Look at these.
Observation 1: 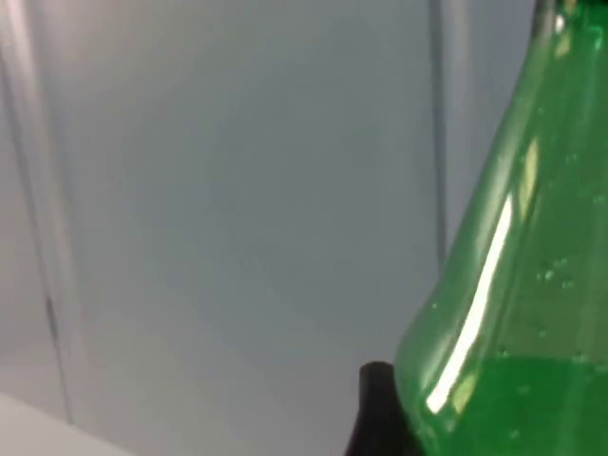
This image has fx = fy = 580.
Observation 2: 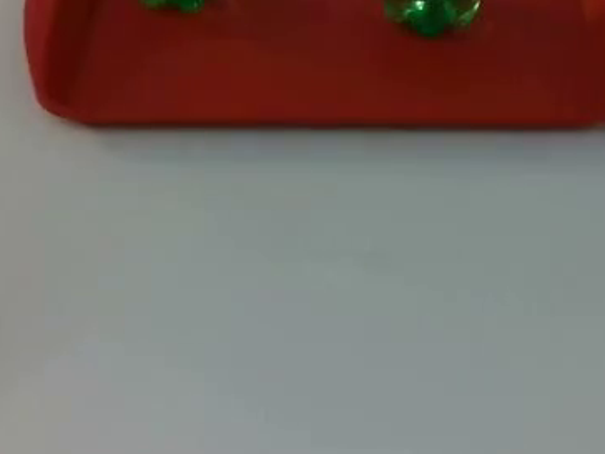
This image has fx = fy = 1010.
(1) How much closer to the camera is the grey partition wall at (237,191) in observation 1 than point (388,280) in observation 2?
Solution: 121 millimeters
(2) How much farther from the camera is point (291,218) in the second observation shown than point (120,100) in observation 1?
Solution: 112 millimeters
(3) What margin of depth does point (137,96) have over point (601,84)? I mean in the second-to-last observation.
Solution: 156 millimeters
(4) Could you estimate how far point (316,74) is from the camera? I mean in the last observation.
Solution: 622 millimeters
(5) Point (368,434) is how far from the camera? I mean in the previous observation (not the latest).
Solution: 84 millimeters
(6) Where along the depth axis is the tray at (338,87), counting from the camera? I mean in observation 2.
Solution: 612 millimeters
